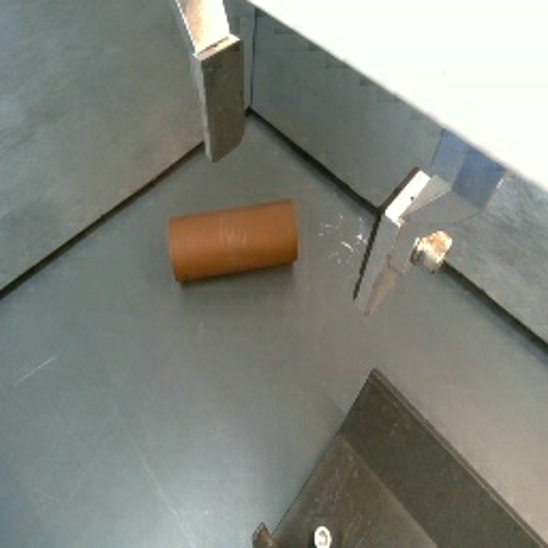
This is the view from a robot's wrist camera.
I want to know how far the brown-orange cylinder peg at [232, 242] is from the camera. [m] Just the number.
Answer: 0.261
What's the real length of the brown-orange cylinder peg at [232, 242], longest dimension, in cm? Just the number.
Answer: 9.7
